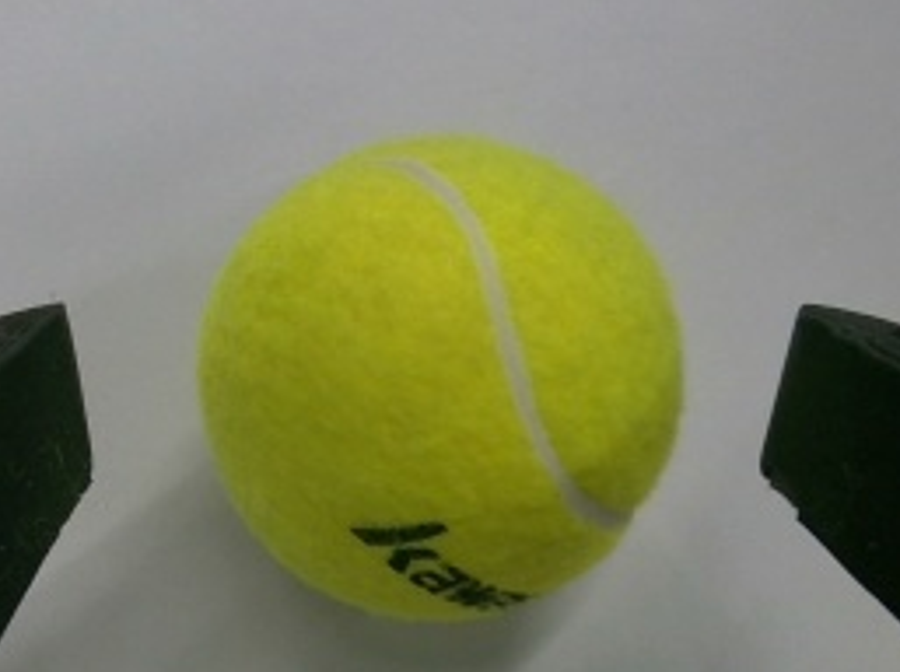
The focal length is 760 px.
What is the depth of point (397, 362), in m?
0.078
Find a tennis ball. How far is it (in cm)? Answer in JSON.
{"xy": [442, 362], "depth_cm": 7.8}
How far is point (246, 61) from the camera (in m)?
0.175
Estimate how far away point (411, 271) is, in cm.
8.0
